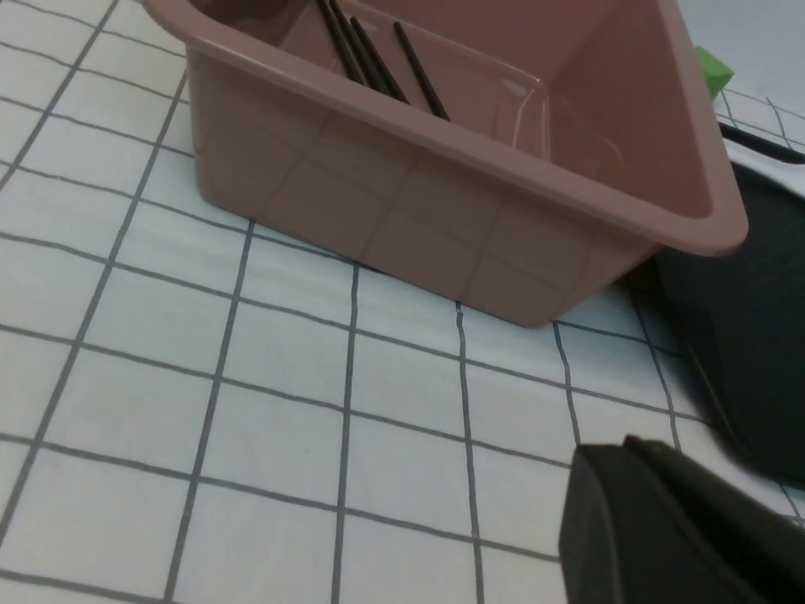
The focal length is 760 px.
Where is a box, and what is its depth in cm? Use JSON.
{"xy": [458, 209], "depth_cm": 27.6}
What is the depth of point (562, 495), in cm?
27.2
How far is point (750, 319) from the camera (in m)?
0.380
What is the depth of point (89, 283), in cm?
27.0
